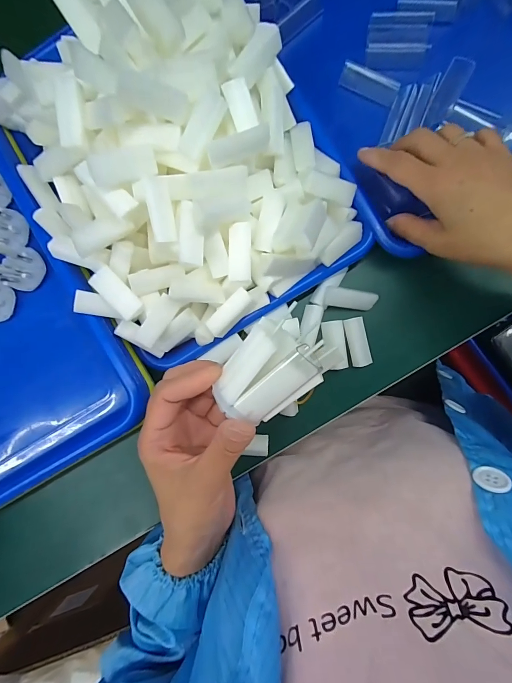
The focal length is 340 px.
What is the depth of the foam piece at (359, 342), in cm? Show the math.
Edge pixels: (352, 318), (363, 367)
Actual size ~ 4.7 cm
Size in pixels = sqrt((363 - 352)**2 + (367 - 318)**2) = 50 px
Depth = focal length * actual size / size in pixels = 340 * 4.7 / 50 = 32.0 cm
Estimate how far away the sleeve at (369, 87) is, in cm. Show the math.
Edge pixels: (341, 72), (396, 96)
Actual size ~ 5.5 cm
Size in pixels = sqrt((396 - 341)**2 + (96 - 72)**2) = 60 px
Depth = focal length * actual size / size in pixels = 340 * 5.5 / 60 = 31.2 cm
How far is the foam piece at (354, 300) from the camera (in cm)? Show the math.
Edge pixels: (325, 294), (377, 301)
Actual size ~ 4.9 cm
Size in pixels = sqrt((377 - 325)**2 + (301 - 294)**2) = 52 px
Depth = focal length * actual size / size in pixels = 340 * 4.9 / 52 = 32.0 cm
